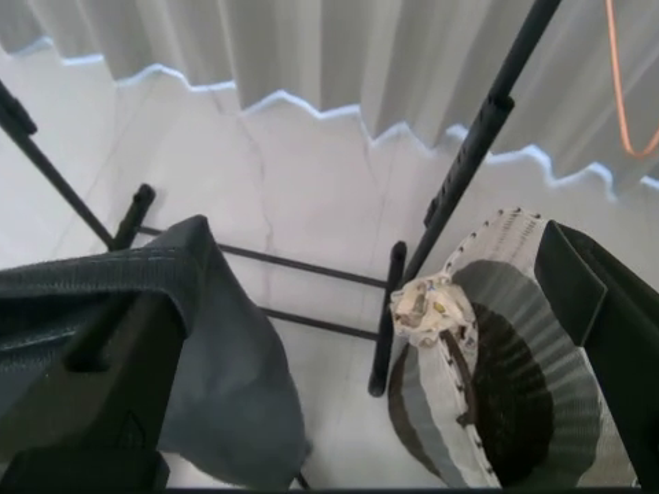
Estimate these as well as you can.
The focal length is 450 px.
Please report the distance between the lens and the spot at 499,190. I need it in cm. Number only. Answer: 128.9
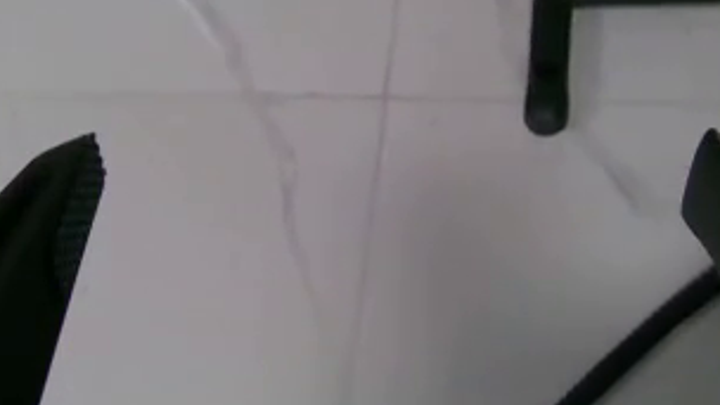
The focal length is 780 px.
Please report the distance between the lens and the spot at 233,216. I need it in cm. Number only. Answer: 77.8
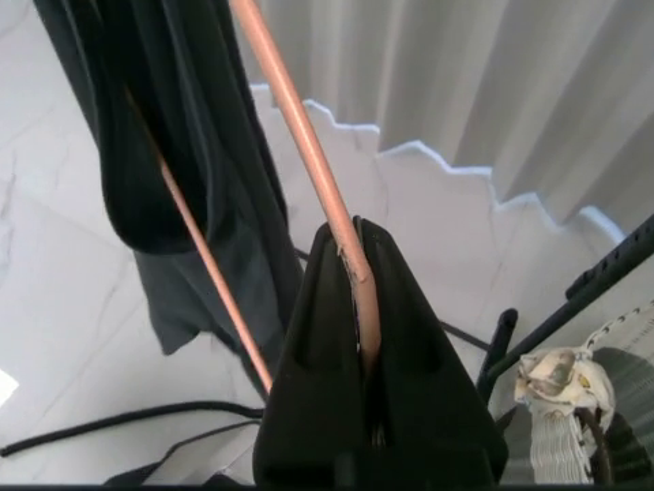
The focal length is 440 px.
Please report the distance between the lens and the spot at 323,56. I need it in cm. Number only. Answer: 137.6
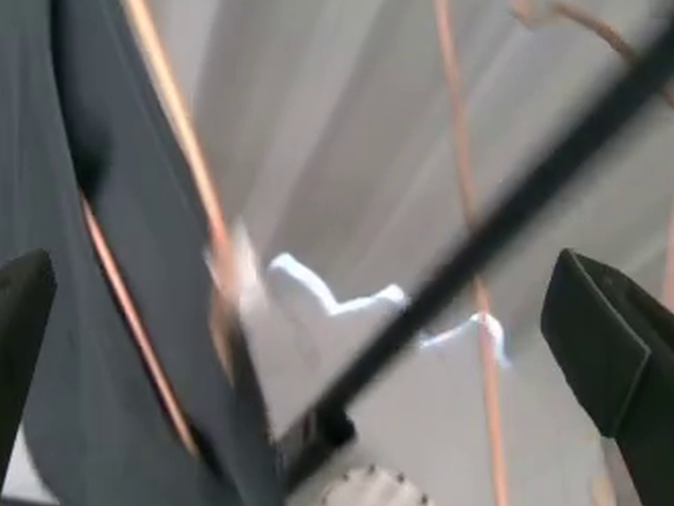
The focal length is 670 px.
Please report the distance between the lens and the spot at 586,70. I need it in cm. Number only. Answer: 90.4
